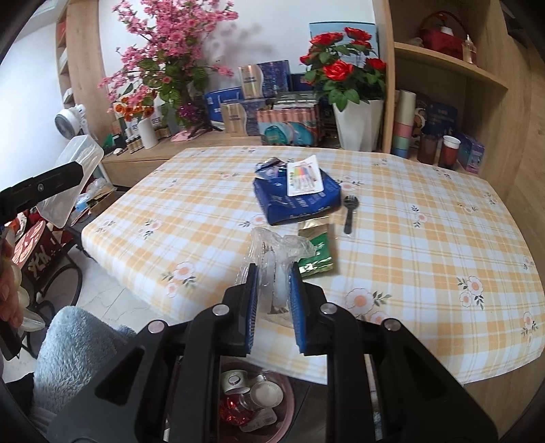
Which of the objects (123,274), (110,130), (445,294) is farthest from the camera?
(110,130)

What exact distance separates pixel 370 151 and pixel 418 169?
181mm

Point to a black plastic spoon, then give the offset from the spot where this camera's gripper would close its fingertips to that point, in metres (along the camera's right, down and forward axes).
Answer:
(349, 211), offset (0.142, -0.049, 0.245)

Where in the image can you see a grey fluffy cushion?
(72,344)

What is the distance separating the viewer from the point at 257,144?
31.20 inches

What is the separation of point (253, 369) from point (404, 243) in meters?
0.496

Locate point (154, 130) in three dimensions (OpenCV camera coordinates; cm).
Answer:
(-76.2, -56.6, 110.9)

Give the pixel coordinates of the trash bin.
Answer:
(254,399)

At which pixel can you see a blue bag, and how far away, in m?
(296, 199), 0.397 m

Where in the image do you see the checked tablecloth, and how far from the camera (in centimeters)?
[426, 245], 28.6 centimeters

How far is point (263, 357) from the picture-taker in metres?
0.211

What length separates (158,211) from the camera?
0.458 meters

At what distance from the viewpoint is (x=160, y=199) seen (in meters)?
0.503

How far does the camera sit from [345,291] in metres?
0.257

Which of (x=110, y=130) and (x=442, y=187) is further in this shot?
(x=110, y=130)

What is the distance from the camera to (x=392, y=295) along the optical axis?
237mm

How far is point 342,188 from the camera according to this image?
17.25 inches

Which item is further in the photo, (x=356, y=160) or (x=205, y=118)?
(x=205, y=118)

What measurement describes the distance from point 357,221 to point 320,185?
0.333ft

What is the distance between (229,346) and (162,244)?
0.367 meters

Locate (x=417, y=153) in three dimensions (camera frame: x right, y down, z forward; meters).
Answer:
(0.501, -0.225, 0.576)

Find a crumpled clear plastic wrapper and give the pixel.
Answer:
(276, 259)

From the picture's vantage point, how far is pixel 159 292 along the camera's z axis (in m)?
0.286
